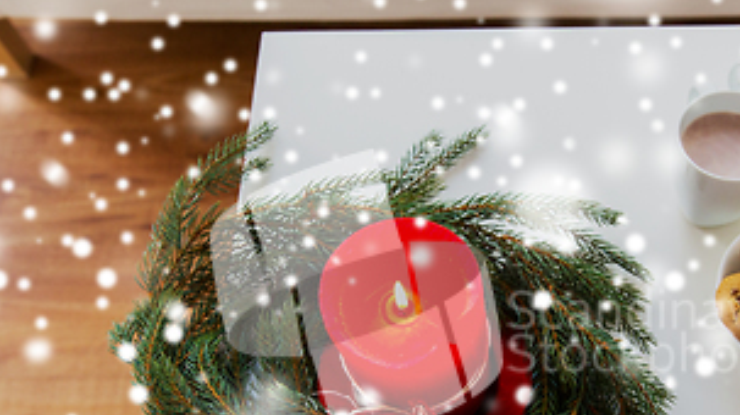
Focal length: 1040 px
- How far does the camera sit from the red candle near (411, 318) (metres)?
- 0.628 metres
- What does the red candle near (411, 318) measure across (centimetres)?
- 11.7 centimetres
